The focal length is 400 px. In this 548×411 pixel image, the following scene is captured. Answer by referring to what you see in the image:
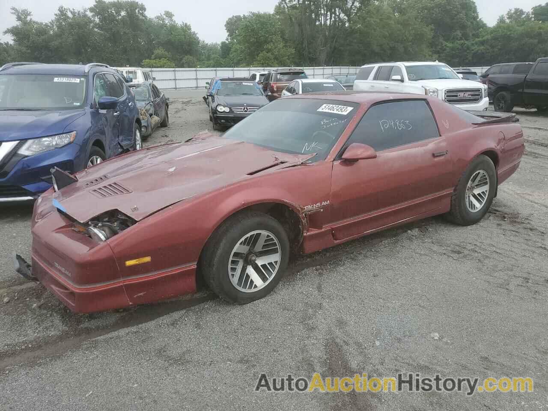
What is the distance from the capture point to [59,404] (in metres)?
2.09

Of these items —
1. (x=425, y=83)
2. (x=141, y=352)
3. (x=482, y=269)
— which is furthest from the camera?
(x=425, y=83)

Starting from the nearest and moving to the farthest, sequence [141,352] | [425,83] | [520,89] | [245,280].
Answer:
[141,352]
[245,280]
[425,83]
[520,89]

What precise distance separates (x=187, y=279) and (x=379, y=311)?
4.61 ft

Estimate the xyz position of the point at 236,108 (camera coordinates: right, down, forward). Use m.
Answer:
(-1.05, -2.66, 11.16)

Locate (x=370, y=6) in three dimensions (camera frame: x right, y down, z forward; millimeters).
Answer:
(12861, -26610, 54156)

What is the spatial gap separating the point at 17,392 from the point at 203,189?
5.14ft

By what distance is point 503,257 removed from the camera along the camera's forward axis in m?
3.86

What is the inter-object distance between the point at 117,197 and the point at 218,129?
944cm

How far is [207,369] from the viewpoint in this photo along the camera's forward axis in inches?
93.1

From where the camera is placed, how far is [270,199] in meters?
2.95

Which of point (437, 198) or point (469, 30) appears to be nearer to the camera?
point (437, 198)

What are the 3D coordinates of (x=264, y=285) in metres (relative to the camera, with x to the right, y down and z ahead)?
(-0.07, 0.61, 3.09)

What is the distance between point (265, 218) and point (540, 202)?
174 inches

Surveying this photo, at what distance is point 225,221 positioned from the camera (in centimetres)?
282

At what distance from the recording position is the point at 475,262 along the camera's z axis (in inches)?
148

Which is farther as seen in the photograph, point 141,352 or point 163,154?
point 163,154

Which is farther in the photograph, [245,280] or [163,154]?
[163,154]

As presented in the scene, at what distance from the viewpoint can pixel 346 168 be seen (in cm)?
338

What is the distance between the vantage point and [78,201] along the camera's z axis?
115 inches

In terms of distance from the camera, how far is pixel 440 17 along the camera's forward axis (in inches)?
2908

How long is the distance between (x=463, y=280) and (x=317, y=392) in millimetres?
1862

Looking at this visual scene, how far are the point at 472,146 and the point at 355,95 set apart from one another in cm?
144
